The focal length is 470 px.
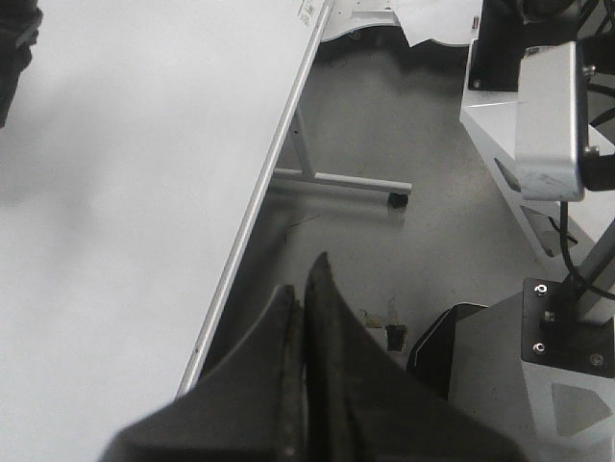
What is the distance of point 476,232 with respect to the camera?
53.01 inches

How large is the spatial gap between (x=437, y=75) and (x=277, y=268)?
917 mm

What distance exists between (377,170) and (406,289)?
0.415 metres

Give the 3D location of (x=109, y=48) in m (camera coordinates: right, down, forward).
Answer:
(-0.198, -0.160, 0.473)

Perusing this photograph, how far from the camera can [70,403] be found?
0.409m

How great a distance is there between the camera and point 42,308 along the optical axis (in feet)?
1.322

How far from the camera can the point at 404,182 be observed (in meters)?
1.478

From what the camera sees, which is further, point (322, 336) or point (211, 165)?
point (211, 165)

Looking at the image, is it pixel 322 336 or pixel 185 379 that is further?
pixel 185 379

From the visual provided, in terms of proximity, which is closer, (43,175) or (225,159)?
(43,175)

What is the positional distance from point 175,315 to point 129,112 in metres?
0.213

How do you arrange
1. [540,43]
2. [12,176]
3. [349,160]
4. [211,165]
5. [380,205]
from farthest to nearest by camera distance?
[349,160]
[380,205]
[211,165]
[540,43]
[12,176]

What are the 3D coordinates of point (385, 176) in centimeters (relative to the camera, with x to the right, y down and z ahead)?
(24.7, -10.5, 150.0)

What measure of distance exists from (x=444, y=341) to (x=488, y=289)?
31.8 cm

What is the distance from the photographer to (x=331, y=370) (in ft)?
0.268

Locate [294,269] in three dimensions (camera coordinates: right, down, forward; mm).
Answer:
(-40, 175, 1371)

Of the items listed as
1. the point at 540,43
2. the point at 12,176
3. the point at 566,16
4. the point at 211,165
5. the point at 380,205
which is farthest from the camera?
the point at 380,205

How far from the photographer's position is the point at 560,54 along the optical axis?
8.61 inches

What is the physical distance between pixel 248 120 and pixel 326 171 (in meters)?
0.964

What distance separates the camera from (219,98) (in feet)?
1.847

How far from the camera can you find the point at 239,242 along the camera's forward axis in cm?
55.6

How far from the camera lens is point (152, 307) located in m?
0.474

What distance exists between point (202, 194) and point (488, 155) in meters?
0.331
